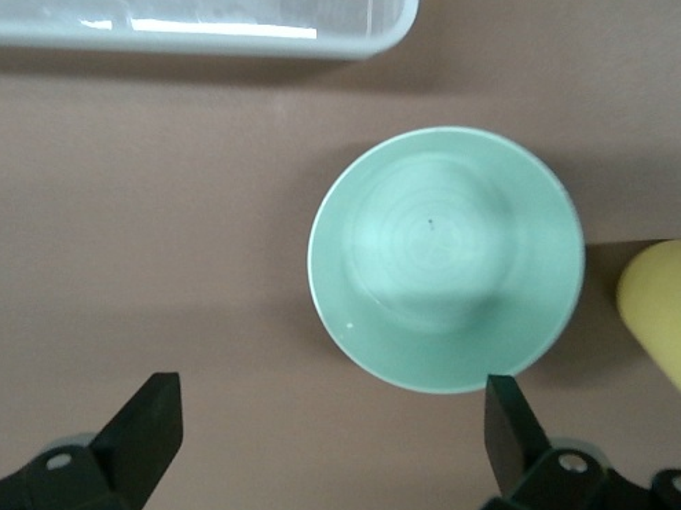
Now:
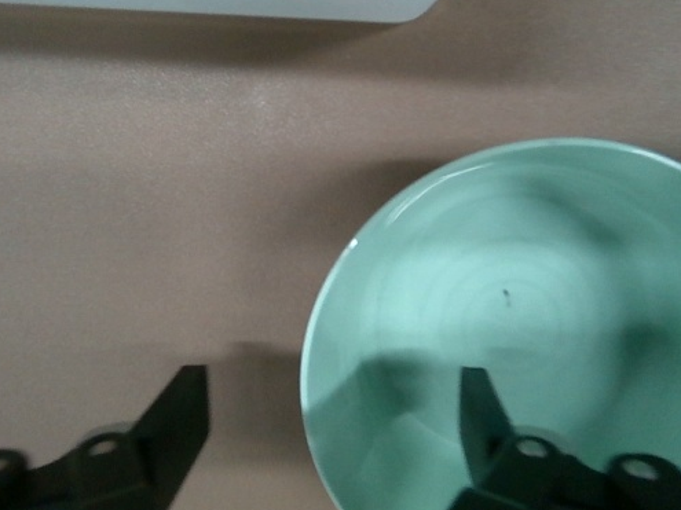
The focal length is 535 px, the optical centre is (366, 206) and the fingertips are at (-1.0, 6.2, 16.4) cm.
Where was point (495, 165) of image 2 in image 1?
[419, 143]
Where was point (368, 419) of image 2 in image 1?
[348, 297]
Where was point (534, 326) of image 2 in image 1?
[448, 241]
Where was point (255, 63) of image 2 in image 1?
[274, 84]
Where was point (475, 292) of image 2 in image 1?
[411, 221]
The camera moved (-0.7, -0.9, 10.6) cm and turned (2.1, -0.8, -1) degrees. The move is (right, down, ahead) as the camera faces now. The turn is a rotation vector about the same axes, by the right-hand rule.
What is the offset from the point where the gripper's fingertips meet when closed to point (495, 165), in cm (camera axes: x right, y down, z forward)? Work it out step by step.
Same point in image 1: (419, 143)
Lens distortion: small
Corrected for the turn = (419, 143) rotated by (-2.1, 0.8, 1) degrees = (427, 164)
Shift in x = 427 − 495 = -68 px
Pixels from centre = 427 − 366 = 61 px
Depth = (focal length × move right − pixels from centre × move ahead) ÷ shift = (535 × (-0.7) − 61 × 10.6) ÷ (-68) = (-374.5 − 646.6) ÷ (-68) = -1021.1 ÷ (-68) = 15.0 cm
Right of the camera = (x − centre x) × depth ÷ focal length = (495 − 366) × 15.0 ÷ 535 = 3.6 cm
Down from the camera = (y − centre y) × depth ÷ focal length = (165 − 206) × 15.0 ÷ 535 = -1.1 cm
From the fingertips = (right, down, depth) − fingertips = (3.6, -1.1, 15.0) − (-1.0, 6.2, 16.4) = (4.6, -7.3, -1.4) cm
Would the fingertips close on that exact spot? no
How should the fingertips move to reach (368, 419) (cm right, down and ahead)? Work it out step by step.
Same point in image 1: (348, 297)
Lens distortion: small
Corrected for the turn = (348, 297) rotated by (-2.1, 0.8, 1) degrees = (354, 317)
Shift in y = 317 − 419 = -102 px
Pixels from centre = 317 − 206 = 111 px
Depth = (focal length × move down − pixels from centre × move ahead) ÷ shift = (535 × (-0.9) − 111 × 10.6) ÷ (-102) = (-481.5 − 1176.6) ÷ (-102) = -1658.1 ÷ (-102) = 16.3 cm
Right of the camera = (x − centre x) × depth ÷ focal length = (368 − 366) × 16.3 ÷ 535 = 0.1 cm
Down from the camera = (y − centre y) × depth ÷ focal length = (419 − 206) × 16.3 ÷ 535 = 6.5 cm
From the fingertips = (right, down, depth) − fingertips = (0.1, 6.5, 16.3) − (-1.0, 6.2, 16.4) = (1.1, 0.3, -0.1) cm
Would the fingertips close on that exact spot? yes
